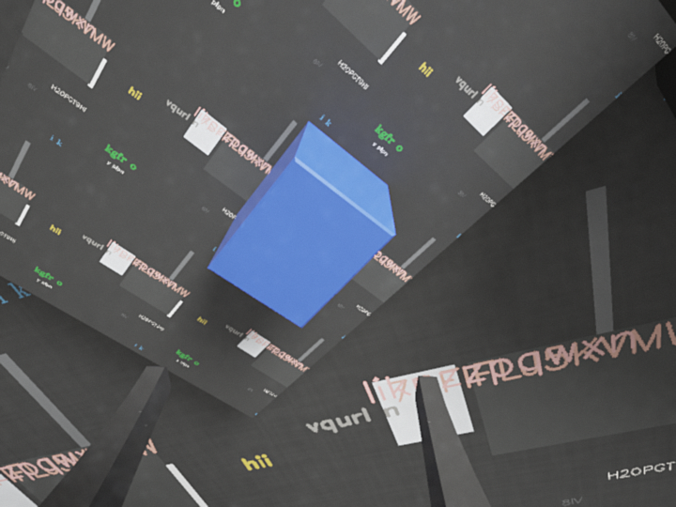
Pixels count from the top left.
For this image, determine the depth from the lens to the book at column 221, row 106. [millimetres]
121 millimetres, roughly.
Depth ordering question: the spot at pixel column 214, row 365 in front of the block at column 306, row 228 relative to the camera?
No.
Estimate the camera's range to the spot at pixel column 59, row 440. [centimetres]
It's about 23.7 centimetres away.
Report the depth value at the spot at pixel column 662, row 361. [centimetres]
Approximately 19.4 centimetres.
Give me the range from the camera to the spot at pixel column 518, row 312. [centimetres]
18.4 centimetres.
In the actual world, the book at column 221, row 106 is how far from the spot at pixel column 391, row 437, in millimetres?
Approximately 180 millimetres.
